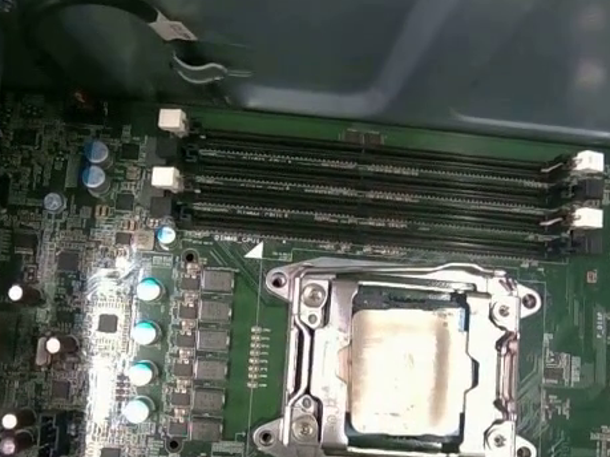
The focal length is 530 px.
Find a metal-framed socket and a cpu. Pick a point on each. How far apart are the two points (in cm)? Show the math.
Metal-framed socket: at (298, 369), depth ≈ 18.6 cm
Cpu: at (404, 369), depth ≈ 18.4 cm
Difference across the image ≈ 3.7 cm
Depth difference = 18.6 − 18.4 = 0.2 cm
Straight-line distance = √(difference across the image² + depth difference²) = √(3.7² + 0.2²) = 3.7 cm
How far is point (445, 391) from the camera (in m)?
0.18
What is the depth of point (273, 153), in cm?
19.4
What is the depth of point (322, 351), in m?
0.18
